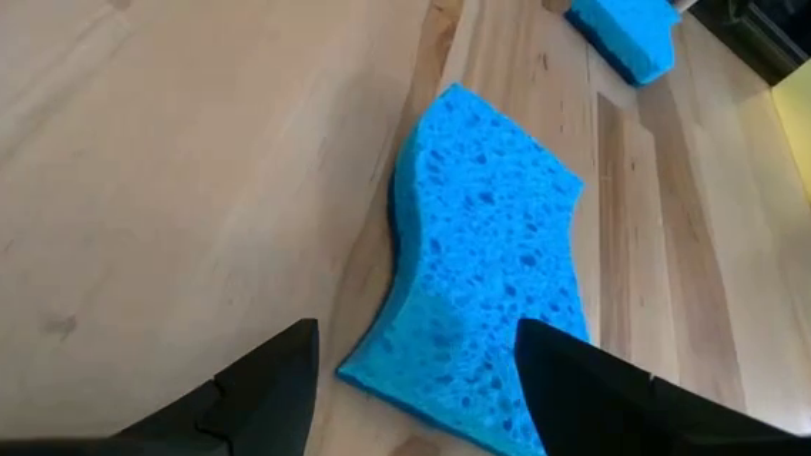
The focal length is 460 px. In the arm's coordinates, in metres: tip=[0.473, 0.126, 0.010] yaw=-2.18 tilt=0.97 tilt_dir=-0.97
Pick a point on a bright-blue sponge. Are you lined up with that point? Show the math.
Bright-blue sponge: pixel (488, 285)
Where the gripper would land, going straight down: (424, 335)
Gap right in the image ≈ 0.021 m
Gap up in the image ≈ 0.017 m
Image right, in the arm's axes = (cos(yaw), sin(yaw)) = (cos(-2.18), sin(-2.18)) = (-0.572, -0.820)
Image up, in the arm's axes = (-sin(yaw), cos(yaw)) = (0.820, -0.572)
Move = gap right · image right + gap up · image up = 0.021 · (-0.572, -0.820) + 0.017 · (0.820, -0.572) = (0.002, -0.027) m
New position = tip + move = (0.473, 0.126) + (0.002, -0.027) = (0.475, 0.099) m
Distance to move = √(0.002² + (-0.027)²) = 0.027 m
Lined up (within 0.02 m)? 0.027 ≥ 0.02, so no
